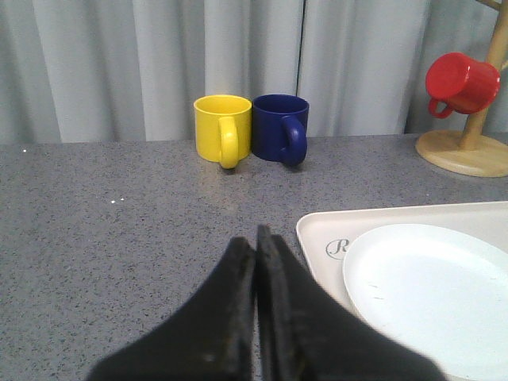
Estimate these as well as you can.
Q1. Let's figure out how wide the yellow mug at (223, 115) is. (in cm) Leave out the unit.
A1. 8.4

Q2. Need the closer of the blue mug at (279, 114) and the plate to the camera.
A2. plate

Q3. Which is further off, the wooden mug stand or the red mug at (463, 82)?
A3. wooden mug stand

